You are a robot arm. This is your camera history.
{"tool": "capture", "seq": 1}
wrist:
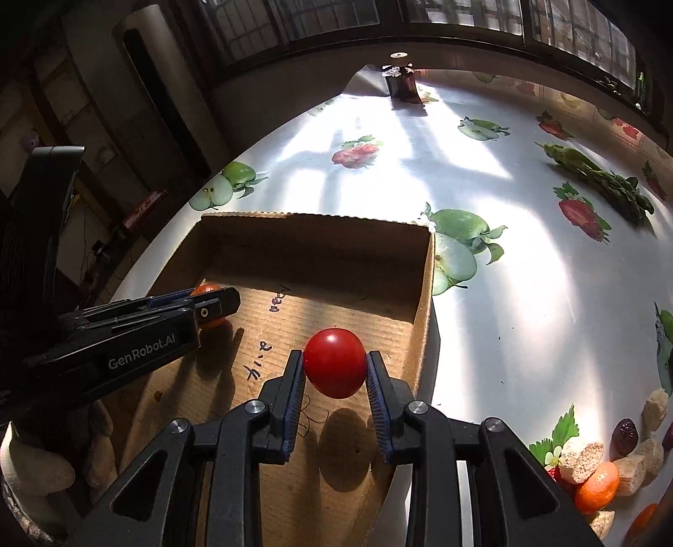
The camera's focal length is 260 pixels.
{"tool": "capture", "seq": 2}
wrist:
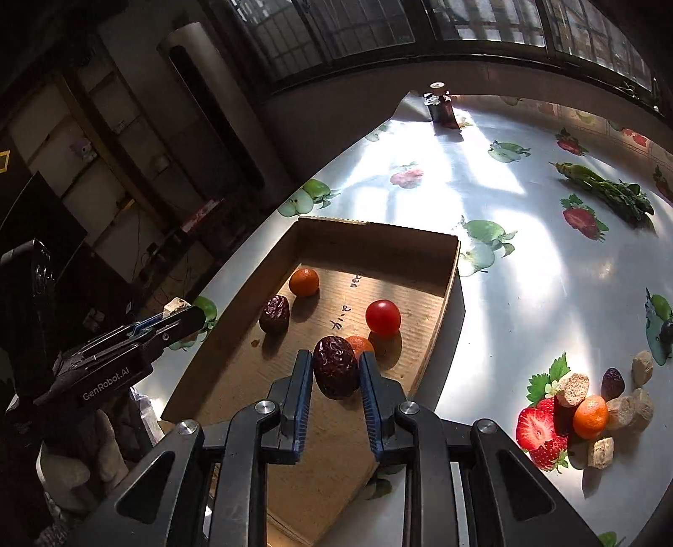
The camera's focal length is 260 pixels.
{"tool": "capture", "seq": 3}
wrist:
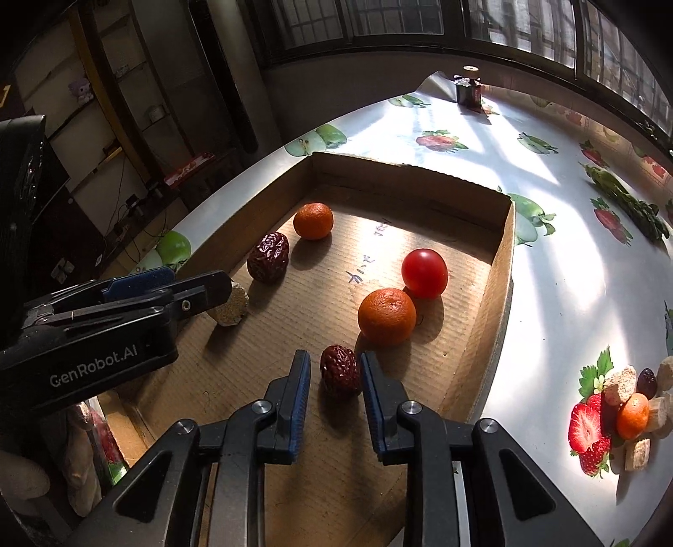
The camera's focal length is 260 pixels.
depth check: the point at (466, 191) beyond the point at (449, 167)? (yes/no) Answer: No.
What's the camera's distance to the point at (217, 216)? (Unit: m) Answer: It's roughly 0.247 m from the lens.
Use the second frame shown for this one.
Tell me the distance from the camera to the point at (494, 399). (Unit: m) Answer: 0.154 m.
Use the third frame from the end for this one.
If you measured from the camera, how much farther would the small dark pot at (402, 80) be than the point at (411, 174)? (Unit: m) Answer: Something like 0.112 m.
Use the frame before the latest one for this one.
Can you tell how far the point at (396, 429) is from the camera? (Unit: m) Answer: It's about 0.072 m away.
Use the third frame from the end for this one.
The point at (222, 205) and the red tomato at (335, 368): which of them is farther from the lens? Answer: Looks like the point at (222, 205).
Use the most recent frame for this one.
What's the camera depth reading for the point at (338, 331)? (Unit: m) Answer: Close to 0.159 m.
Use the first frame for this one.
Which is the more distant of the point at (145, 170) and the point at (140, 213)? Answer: I think the point at (145, 170).
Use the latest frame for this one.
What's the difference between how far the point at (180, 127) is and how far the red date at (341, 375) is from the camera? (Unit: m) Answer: Looks like 1.128 m.
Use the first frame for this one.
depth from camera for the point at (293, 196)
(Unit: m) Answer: That's 0.253 m.
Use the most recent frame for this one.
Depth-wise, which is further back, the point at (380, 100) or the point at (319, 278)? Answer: I'd go with the point at (380, 100).
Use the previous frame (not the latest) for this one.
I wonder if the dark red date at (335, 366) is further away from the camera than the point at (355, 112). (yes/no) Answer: No.
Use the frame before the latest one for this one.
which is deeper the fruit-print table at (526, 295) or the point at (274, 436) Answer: It's the fruit-print table at (526, 295).
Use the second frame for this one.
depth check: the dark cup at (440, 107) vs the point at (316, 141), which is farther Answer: The more distant is the point at (316, 141).
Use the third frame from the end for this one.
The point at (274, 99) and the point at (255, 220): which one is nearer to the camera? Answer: The point at (255, 220) is the nearer one.
